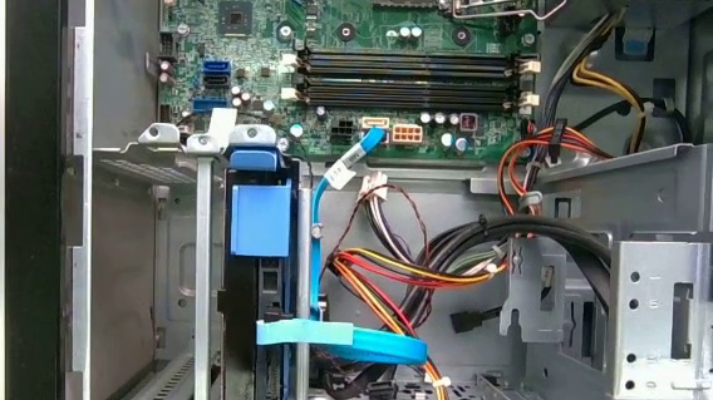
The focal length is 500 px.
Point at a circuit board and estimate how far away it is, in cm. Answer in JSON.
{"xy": [245, 28], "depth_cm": 31.8}
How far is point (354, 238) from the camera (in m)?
0.33
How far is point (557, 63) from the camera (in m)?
0.33
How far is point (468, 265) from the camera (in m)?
0.32
